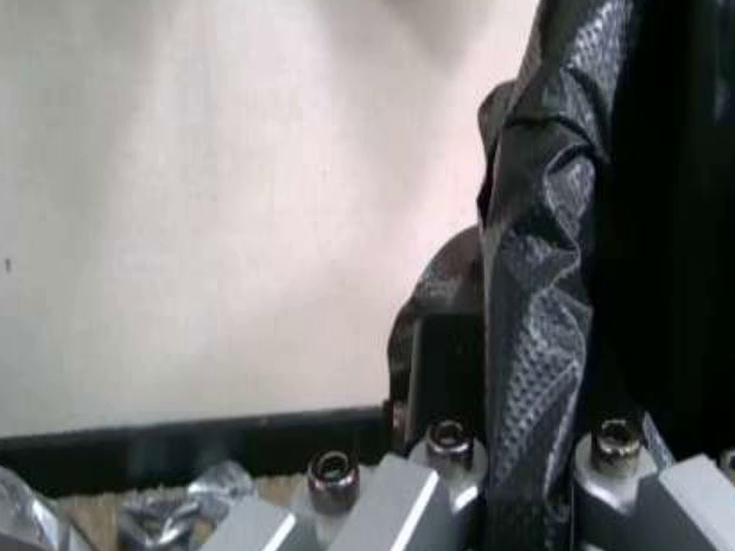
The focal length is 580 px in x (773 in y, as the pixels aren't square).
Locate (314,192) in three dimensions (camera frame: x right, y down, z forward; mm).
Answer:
(-39, -47, 451)

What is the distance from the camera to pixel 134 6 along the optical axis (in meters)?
0.378

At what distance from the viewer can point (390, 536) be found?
0.081 metres

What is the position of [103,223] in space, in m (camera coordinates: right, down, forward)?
(-0.180, -0.026, 0.428)

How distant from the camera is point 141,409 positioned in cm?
49.5

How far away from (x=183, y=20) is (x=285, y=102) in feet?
0.242

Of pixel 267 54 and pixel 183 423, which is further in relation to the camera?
pixel 183 423

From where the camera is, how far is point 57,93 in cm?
38.9

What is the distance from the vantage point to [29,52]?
1.237 feet

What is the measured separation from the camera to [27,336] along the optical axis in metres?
0.450

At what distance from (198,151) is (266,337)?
0.130 meters

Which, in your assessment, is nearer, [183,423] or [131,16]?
[131,16]

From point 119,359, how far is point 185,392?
0.054 m

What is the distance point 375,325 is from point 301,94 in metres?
0.167

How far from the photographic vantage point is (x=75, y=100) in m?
0.393

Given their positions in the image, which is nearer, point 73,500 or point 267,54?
point 267,54

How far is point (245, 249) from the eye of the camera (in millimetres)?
458
